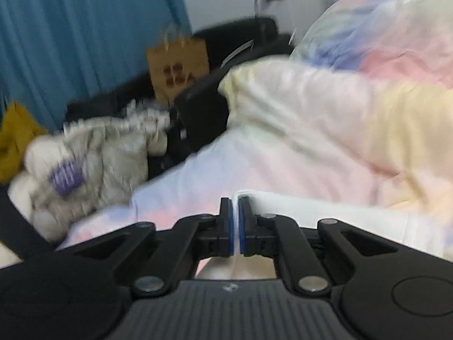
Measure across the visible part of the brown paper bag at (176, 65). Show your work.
Real size ≈ 28.3 cm
Opposite edges: (149, 71), (208, 60)
Apparent size = √((208 − 149)² + (71 − 60)²) = 60 px
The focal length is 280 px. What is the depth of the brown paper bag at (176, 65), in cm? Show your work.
Depth = focal length × real size ÷ apparent size = 280 × 28.3 ÷ 60 = 132.1 cm
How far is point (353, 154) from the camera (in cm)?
38.7
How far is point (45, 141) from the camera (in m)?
0.715
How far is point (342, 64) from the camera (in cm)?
56.6
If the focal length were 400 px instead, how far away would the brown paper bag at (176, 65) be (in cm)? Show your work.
Depth = focal length × real size ÷ apparent size = 400 × 28.3 ÷ 60 = 188.7 cm
